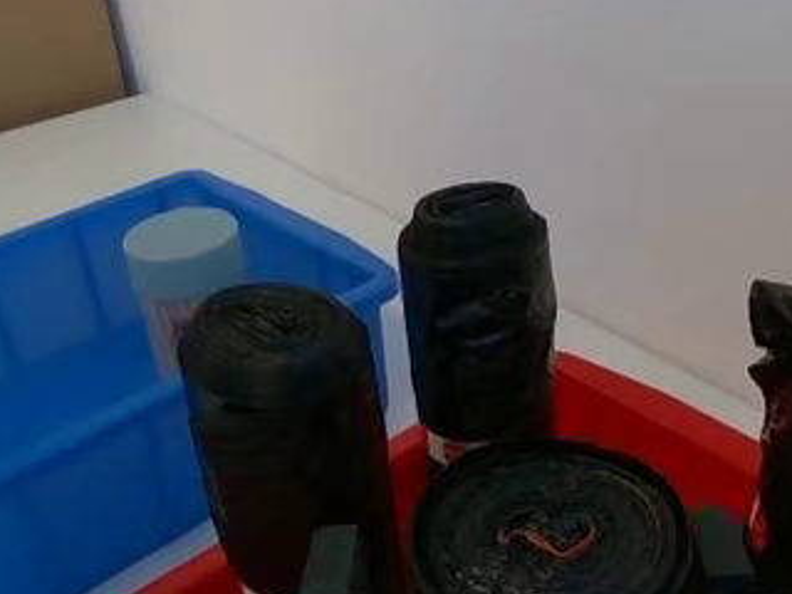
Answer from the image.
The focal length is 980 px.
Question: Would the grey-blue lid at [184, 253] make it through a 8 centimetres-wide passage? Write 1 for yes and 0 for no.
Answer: 1

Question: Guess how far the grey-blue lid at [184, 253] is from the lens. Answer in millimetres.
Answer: Approximately 417 millimetres.

